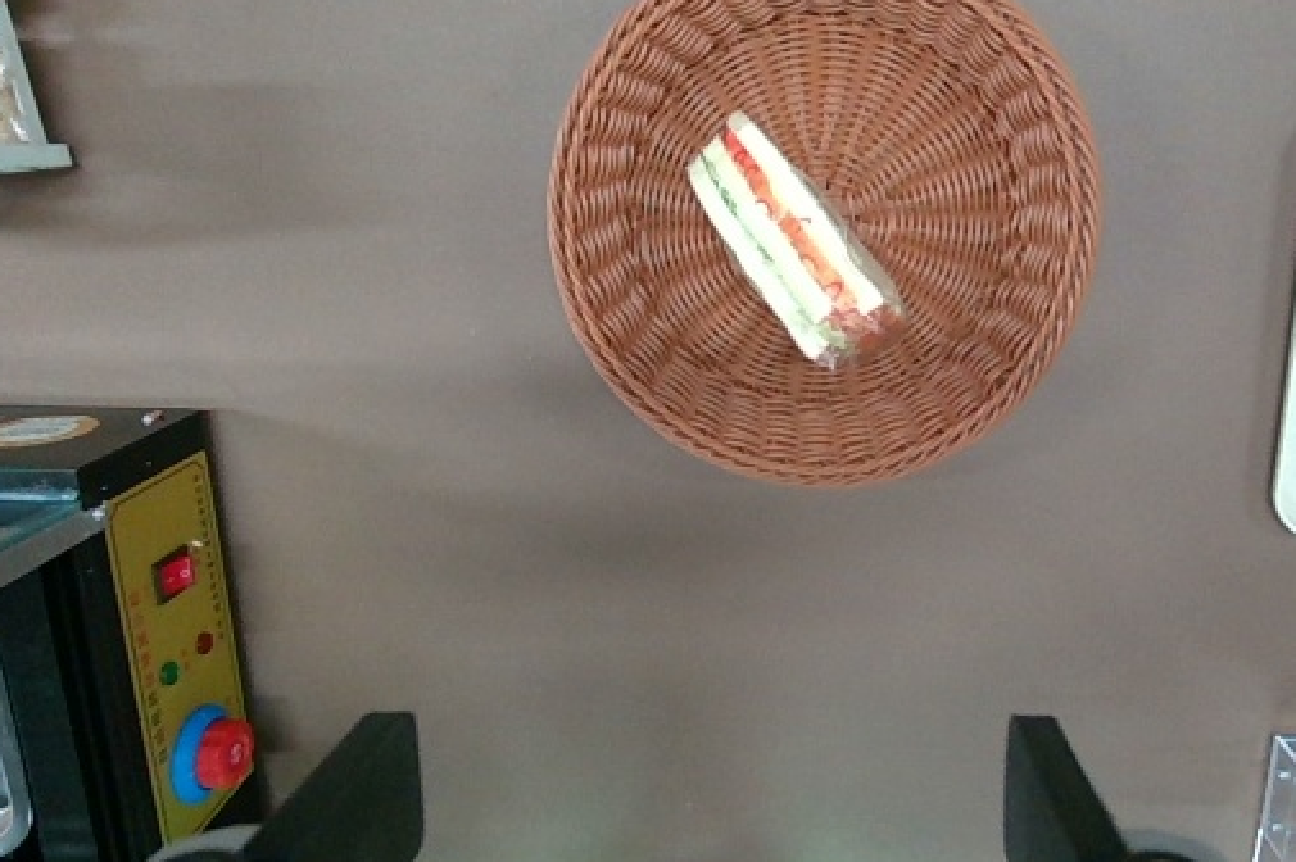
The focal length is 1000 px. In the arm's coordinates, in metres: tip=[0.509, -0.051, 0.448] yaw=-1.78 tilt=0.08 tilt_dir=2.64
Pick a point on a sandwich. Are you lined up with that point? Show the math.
Sandwich: at (789, 242)
Spot straight below the gripper: (788, 315)
Error right in the image ≈ 0.004 m
Error up in the image ≈ 0.051 m
Image right, in the arm's axes = (cos(yaw), sin(yaw)) = (cos(-1.78), sin(-1.78)) = (-0.208, -0.978)
Image up, in the arm's axes = (-sin(yaw), cos(yaw)) = (0.978, -0.208)
Move = error right · image right + error up · image up = 0.004 · (-0.208, -0.978) + 0.051 · (0.978, -0.208) = (0.049, -0.015) m
Goal = tip + move = (0.509, -0.051) + (0.049, -0.015) = (0.558, -0.066) m
Length of the move = √(0.049² + (-0.015)²) = 0.051 m
Lined up (within 0.02 m)? 0.051 ≥ 0.02, so no
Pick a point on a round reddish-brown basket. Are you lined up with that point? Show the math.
Round reddish-brown basket: at (640, 321)
Spot straight below the gripper: (788, 315)
Error right in the image ≈ -0.085 m
Error up in the image ≈ 0.000 m
Image right, in the arm's axes = (cos(yaw), sin(yaw)) = (cos(-1.78), sin(-1.78)) = (-0.208, -0.978)
Image up, in the arm's axes = (-sin(yaw), cos(yaw)) = (0.978, -0.208)
Move = error right · image right + error up · image up = -0.085 · (-0.208, -0.978) + 0.000 · (0.978, -0.208) = (0.018, 0.083) m
Goal = tip + move = (0.509, -0.051) + (0.018, 0.083) = (0.527, 0.032) m
Length of the move = √(0.018² + 0.083²) = 0.085 m
Lined up (within 0.02 m)? 0.085 ≥ 0.02, so no
